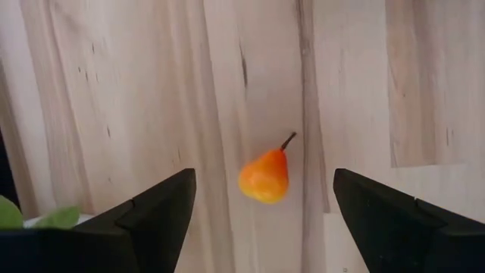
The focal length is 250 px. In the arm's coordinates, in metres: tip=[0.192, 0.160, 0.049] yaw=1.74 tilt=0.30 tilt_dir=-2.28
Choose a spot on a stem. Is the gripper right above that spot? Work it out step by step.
Stem: pixel (293, 133)
Where the gripper would land: (275, 161)
Error right in the picture ≈ 0.012 m
Error up in the picture ≈ 0.016 m
Picture right, in the arm's axes = (cos(yaw), sin(yaw)) = (cos(1.74), sin(1.74)) = (-0.168, 0.986)
Picture up, in the arm's axes = (-sin(yaw), cos(yaw)) = (-0.986, -0.168)
Move = error right · picture right + error up · picture up = 0.012 · (-0.168, 0.986) + 0.016 · (-0.986, -0.168) = (-0.018, 0.009) m
Target = tip + move = (0.192, 0.160) + (-0.018, 0.009) = (0.174, 0.169) m
Distance to move = √((-0.018)² + 0.009²) = 0.02012 m
Lined up (within 0.02 m)? 0.02012 ≥ 0.02, so no
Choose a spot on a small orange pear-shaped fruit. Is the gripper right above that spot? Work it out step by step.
Small orange pear-shaped fruit: pixel (263, 177)
Where the gripper would land: (275, 161)
Error right in the picture ≈ -0.006 m
Error up in the picture ≈ -0.008 m
Picture right, in the arm's axes = (cos(yaw), sin(yaw)) = (cos(1.74), sin(1.74)) = (-0.168, 0.986)
Picture up, in the arm's axes = (-sin(yaw), cos(yaw)) = (-0.986, -0.168)
Move = error right · picture right + error up · picture up = -0.006 · (-0.168, 0.986) + (-0.008) · (-0.986, -0.168) = (0.009, -0.005) m
Target = tip + move = (0.192, 0.160) + (0.009, -0.005) = (0.201, 0.155) m
Distance to move = √(0.009² + (-0.005)²) = 0.010 m
Lined up (within 0.02 m)? 0.010 < 0.02, so yes
